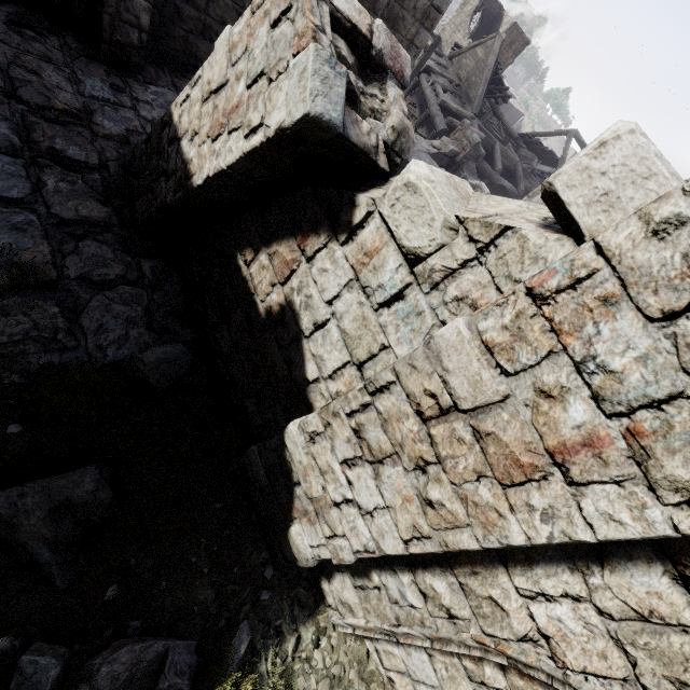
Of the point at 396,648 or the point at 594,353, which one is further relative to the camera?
the point at 396,648

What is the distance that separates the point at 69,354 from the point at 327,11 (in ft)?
14.6

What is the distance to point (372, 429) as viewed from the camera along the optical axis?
8.68 ft

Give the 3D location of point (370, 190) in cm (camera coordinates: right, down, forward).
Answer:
(22, -134, 298)

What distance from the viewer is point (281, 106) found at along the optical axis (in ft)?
8.42

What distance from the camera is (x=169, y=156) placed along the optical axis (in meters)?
4.27

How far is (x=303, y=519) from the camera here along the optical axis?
352 centimetres

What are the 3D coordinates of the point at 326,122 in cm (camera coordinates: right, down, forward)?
(-13, -157, 243)

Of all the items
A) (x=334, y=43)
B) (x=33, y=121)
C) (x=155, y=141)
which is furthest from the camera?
(x=33, y=121)

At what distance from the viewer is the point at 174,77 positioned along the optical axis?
7891 millimetres

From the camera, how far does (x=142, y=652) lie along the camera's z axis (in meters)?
2.85

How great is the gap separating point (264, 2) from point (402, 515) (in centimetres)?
418

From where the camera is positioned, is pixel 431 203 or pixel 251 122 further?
pixel 251 122

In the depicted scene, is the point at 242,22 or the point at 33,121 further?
the point at 33,121

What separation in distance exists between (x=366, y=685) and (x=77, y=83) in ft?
33.0

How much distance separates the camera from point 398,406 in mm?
2436

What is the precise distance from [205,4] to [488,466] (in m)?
10.3

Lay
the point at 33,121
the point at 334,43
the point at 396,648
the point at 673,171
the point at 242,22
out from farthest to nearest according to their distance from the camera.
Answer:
the point at 33,121
the point at 396,648
the point at 242,22
the point at 334,43
the point at 673,171

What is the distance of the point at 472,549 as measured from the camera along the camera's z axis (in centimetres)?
222

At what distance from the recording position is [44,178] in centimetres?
500

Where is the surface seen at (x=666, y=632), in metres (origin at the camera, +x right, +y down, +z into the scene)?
(1.72, 1.53, 1.84)

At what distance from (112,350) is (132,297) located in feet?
2.94

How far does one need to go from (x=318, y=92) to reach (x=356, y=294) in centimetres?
147
